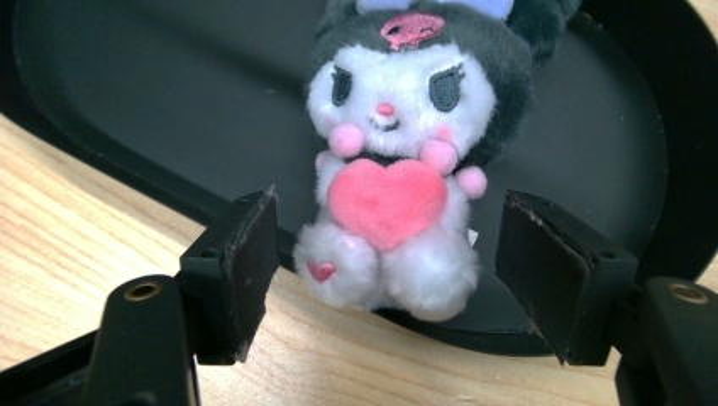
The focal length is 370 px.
What's the depth of the point at (508, 232) in this frame in m? -> 0.097
What's the depth of the point at (75, 303) in this frame in m? -> 0.143
What's the depth of the point at (319, 229) in this frame in m? -> 0.099
